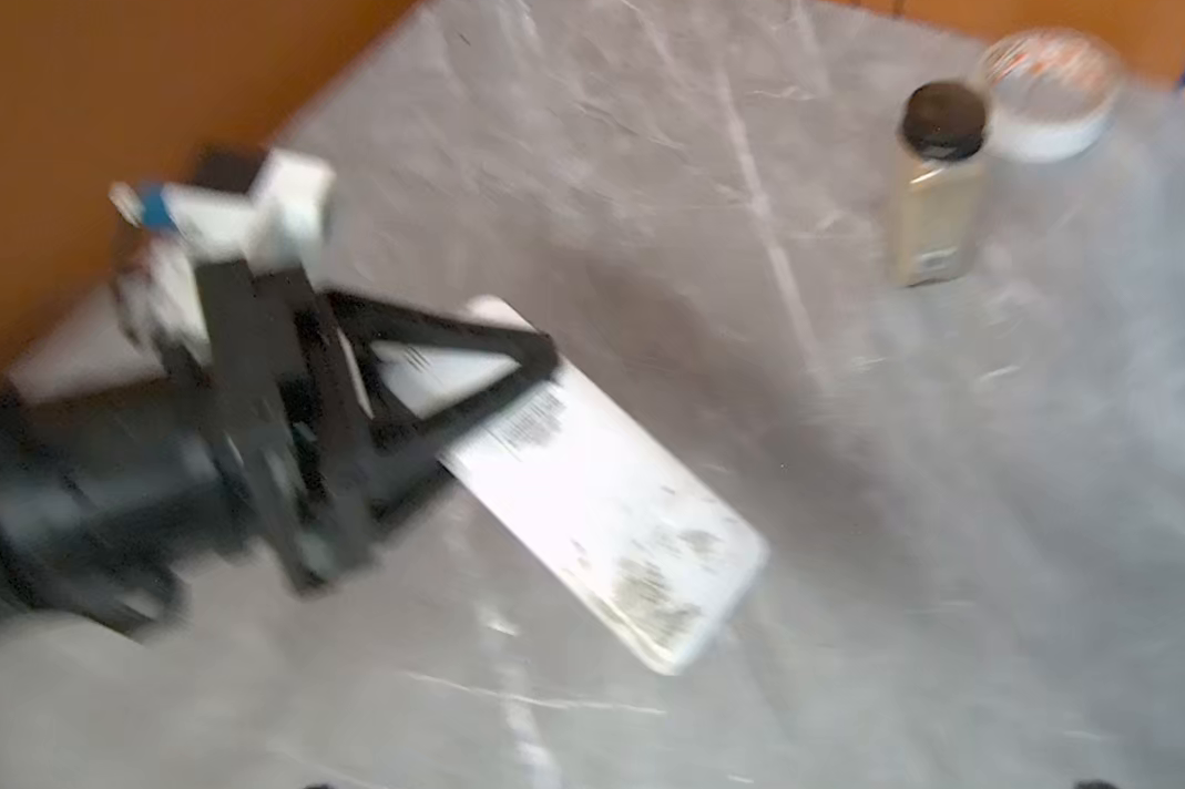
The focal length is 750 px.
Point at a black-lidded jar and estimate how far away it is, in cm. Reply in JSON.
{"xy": [945, 110], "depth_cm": 38.4}
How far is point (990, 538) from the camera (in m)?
0.369
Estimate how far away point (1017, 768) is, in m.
0.320
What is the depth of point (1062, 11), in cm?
52.6
